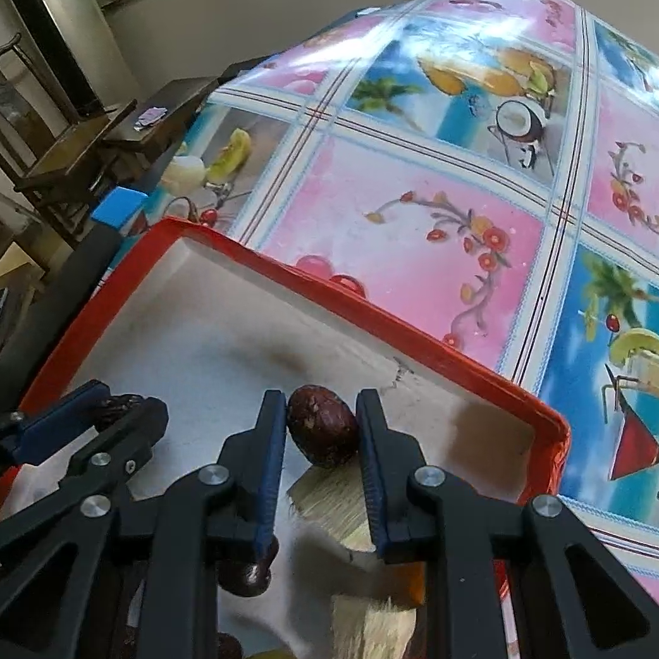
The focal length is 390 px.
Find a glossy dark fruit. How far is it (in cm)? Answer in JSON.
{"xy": [320, 420], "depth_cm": 10.7}
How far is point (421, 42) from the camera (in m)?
0.199
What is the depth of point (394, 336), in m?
0.132
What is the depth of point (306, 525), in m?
0.123
